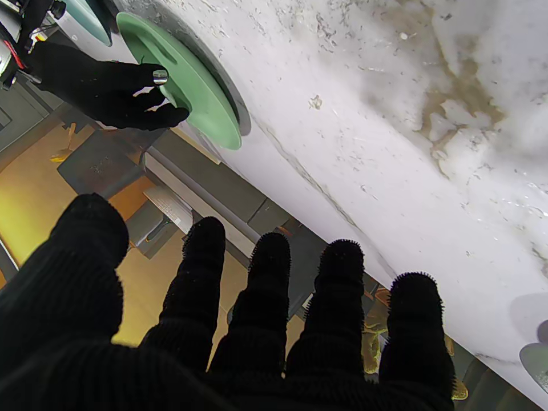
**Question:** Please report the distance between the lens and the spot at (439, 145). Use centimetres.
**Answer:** I'd say 16.5 centimetres.

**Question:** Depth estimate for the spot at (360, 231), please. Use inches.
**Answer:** It's 13.8 inches away.

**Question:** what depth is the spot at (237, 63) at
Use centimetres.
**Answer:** Maybe 25.6 centimetres.

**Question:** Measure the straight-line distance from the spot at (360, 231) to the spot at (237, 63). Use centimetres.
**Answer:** approx 21.2 centimetres

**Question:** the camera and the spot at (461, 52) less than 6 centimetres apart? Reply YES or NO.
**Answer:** NO

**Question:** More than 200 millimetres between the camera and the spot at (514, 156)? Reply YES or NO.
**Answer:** NO

